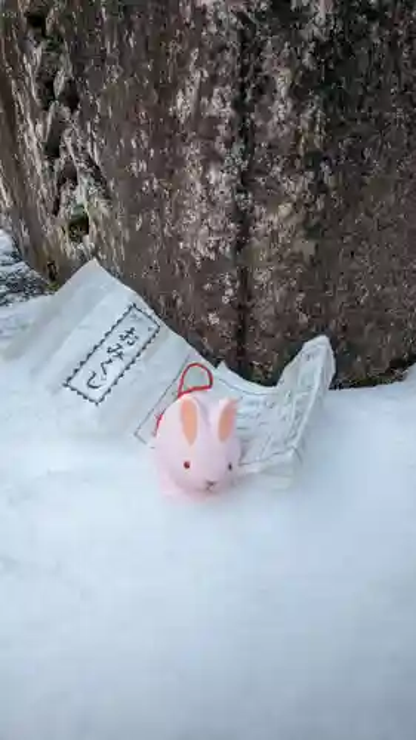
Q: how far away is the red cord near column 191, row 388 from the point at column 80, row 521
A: About 90 millimetres.
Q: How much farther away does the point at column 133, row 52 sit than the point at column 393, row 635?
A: About 109 millimetres.
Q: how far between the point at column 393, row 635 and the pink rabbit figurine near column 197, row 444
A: About 112 millimetres.
